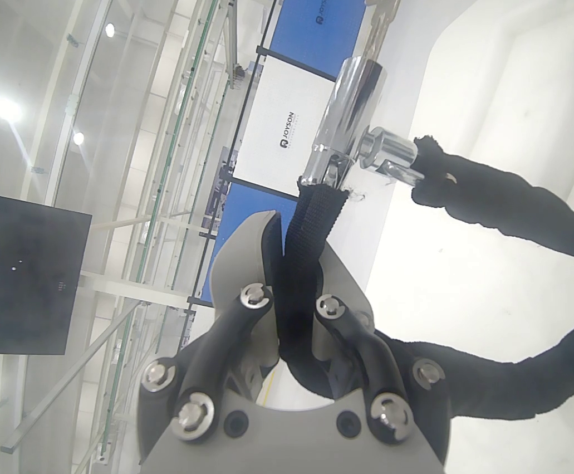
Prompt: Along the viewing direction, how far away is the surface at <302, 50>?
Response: About 258.4 cm

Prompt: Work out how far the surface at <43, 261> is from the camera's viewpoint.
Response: About 268.9 cm

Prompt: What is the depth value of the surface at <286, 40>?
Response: About 252.2 cm

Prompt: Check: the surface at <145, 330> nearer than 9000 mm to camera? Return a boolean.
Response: True

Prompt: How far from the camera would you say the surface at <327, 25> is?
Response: About 250.0 cm

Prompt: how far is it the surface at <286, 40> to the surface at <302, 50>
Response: About 17.6 cm

